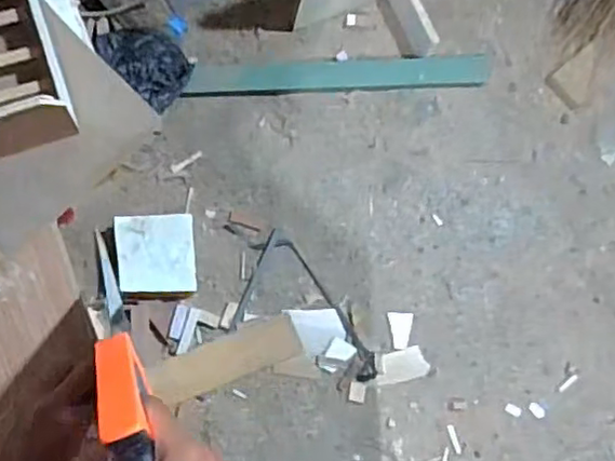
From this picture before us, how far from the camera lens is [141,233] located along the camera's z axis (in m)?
1.283

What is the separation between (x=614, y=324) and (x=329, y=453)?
0.654 m

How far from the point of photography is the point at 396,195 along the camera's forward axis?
4.804ft

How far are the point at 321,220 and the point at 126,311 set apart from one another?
449mm

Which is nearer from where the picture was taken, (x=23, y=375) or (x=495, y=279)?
(x=23, y=375)

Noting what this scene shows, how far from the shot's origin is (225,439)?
4.196ft

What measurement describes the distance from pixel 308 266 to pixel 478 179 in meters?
0.408

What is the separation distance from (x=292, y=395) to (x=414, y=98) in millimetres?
690

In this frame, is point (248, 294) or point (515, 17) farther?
point (515, 17)

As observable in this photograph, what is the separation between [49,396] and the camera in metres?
0.500

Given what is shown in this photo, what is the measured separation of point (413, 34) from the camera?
1.513 metres

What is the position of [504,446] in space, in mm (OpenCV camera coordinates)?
(376, 427, 1346)

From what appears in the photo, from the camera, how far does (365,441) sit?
132.0 centimetres

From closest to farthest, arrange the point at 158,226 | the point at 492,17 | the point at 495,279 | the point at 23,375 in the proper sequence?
the point at 23,375 → the point at 158,226 → the point at 495,279 → the point at 492,17

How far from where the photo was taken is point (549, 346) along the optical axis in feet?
4.721

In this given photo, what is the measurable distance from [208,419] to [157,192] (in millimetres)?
478

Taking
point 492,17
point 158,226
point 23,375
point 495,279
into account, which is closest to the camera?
point 23,375

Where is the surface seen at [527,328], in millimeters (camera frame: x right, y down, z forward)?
(442, 208, 1441)

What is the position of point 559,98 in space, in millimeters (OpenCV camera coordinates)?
(536, -279, 1588)

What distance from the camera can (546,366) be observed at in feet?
4.675

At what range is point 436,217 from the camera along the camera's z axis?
1.465 m

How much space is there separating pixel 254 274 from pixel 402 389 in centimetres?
37.4

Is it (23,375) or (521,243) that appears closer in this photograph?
(23,375)
